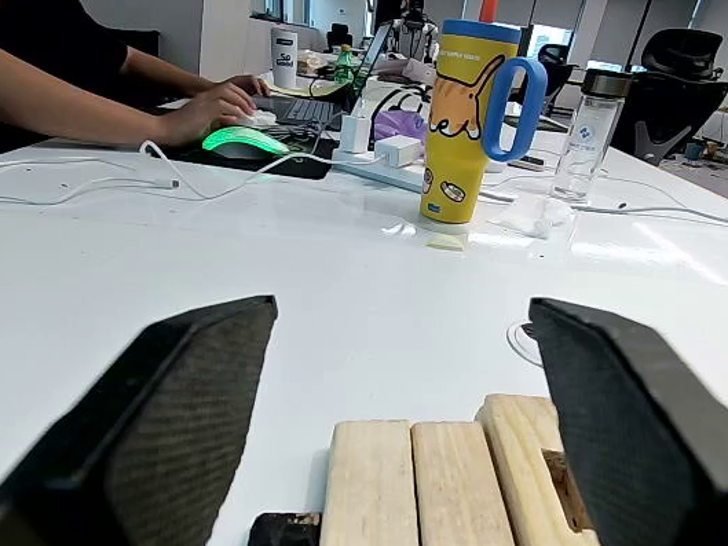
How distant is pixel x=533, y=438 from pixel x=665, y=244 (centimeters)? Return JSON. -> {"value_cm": 45.3}
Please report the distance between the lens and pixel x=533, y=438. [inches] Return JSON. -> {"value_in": 7.3}
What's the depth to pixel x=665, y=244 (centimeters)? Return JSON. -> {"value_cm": 50.1}
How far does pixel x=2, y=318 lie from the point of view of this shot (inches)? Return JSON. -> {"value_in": 10.6}
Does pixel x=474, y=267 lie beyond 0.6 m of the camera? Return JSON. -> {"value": false}
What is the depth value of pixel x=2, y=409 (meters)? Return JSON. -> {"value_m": 0.211}
